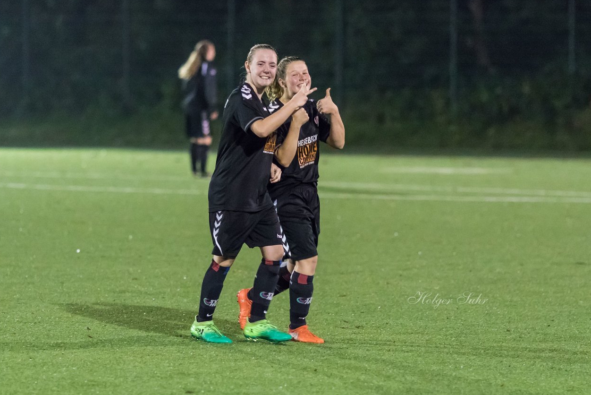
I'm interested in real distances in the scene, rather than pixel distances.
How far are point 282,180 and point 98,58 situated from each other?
58.9 meters

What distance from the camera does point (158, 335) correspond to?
41.4 ft

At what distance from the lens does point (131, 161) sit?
47.4 meters

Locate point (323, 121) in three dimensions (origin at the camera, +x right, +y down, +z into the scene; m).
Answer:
(0.17, -0.47, 13.27)

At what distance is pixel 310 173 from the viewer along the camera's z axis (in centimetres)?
1312

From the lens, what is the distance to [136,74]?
70.2 m

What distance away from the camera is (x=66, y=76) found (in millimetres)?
73189

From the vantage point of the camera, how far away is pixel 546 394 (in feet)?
33.3

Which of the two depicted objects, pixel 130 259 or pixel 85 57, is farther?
pixel 85 57

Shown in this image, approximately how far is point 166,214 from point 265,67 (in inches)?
564

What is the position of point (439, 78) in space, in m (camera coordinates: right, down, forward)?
(4.25, -3.52, 62.78)

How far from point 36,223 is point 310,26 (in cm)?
4332

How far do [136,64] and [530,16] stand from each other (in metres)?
14.3

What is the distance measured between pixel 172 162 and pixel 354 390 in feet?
120

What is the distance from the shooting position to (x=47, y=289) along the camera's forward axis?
15.6m

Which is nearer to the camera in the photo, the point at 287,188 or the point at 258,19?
the point at 287,188

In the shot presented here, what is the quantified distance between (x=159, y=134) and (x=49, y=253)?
46467 mm

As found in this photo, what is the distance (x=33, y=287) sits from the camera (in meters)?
15.9

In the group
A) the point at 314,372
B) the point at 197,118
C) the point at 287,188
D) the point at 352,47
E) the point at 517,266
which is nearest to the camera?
the point at 314,372

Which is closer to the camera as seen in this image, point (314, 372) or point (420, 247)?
point (314, 372)

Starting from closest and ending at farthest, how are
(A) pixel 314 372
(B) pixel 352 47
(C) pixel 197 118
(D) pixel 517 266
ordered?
(A) pixel 314 372, (D) pixel 517 266, (C) pixel 197 118, (B) pixel 352 47

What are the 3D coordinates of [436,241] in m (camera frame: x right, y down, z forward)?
(1.45, 0.45, 21.91)

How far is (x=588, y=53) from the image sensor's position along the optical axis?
6003 cm
